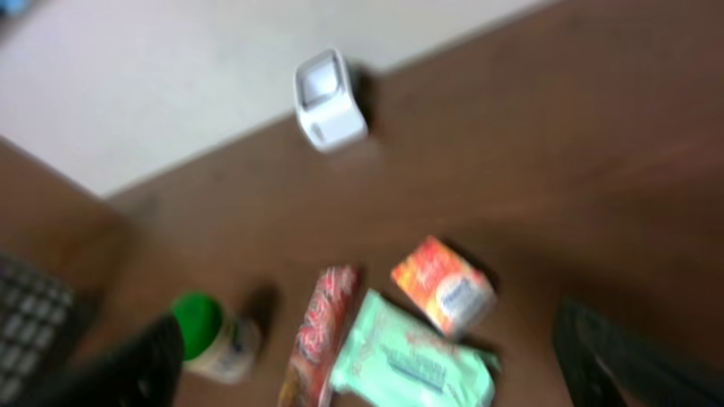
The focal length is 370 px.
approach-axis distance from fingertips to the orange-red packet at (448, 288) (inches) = 7
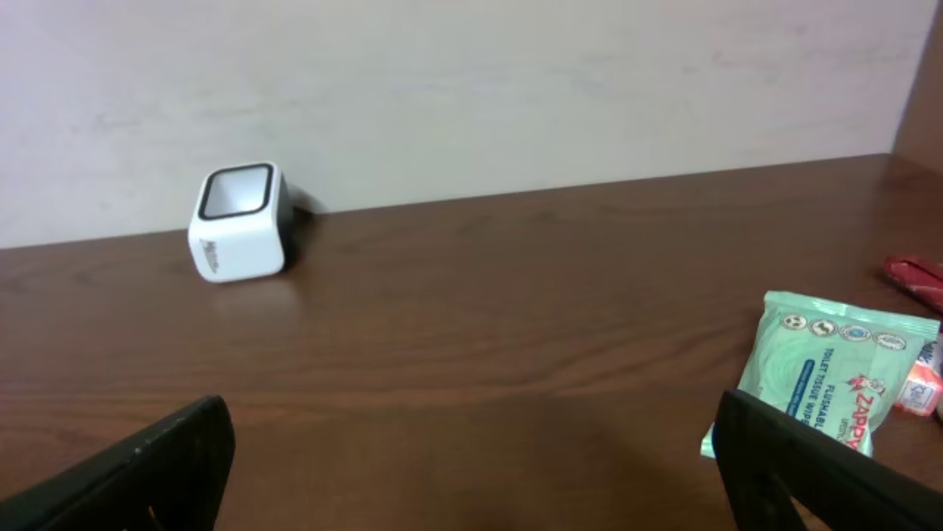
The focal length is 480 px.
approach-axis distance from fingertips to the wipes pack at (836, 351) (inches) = 6
